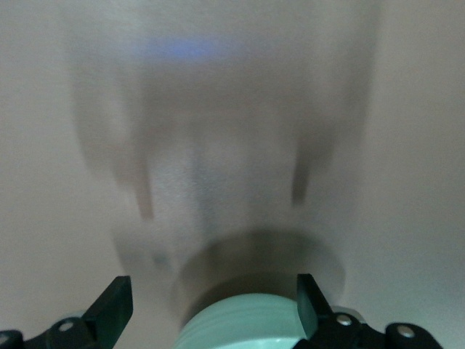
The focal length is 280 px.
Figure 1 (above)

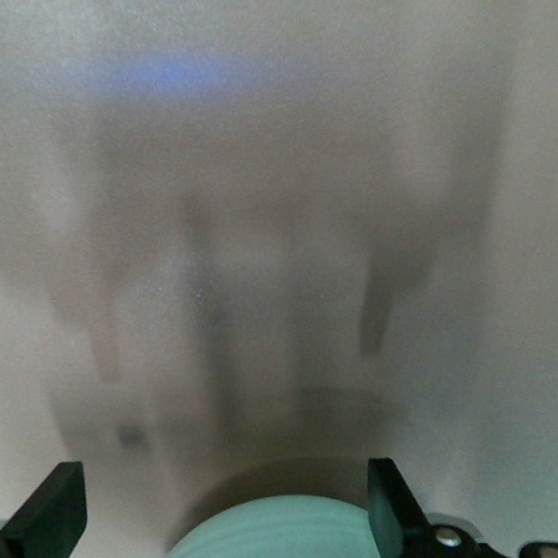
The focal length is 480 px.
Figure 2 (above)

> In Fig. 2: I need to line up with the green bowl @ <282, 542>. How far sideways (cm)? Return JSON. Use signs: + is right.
{"right_cm": 1.8}
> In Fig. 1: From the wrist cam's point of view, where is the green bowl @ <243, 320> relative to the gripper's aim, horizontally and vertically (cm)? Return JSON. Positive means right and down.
{"right_cm": 1.6, "down_cm": 2.7}
